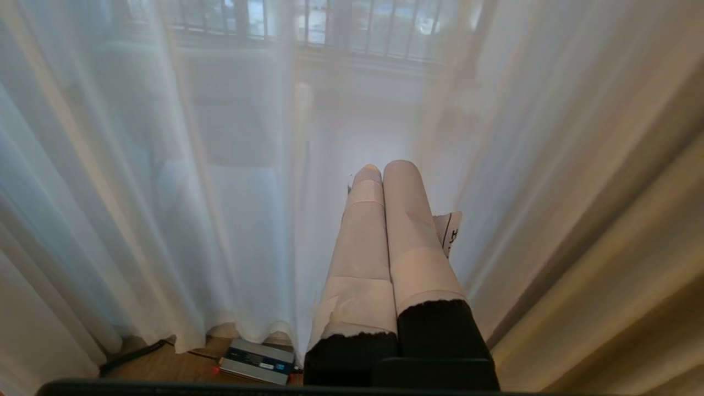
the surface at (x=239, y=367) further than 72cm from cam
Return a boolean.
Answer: True
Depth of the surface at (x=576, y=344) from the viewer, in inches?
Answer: The range from the camera to the surface at (x=576, y=344) is 23.9in.
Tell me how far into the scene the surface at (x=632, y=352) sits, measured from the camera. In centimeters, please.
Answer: The distance from the camera to the surface at (x=632, y=352) is 60.0cm.
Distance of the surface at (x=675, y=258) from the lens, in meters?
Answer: In this image, the depth of the surface at (x=675, y=258) is roughly 0.457m.
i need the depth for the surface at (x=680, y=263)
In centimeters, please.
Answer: The camera is separated from the surface at (x=680, y=263) by 45.5cm.
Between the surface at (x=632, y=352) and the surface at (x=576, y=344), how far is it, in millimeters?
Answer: The surface at (x=576, y=344) and the surface at (x=632, y=352) sit about 94mm from each other.
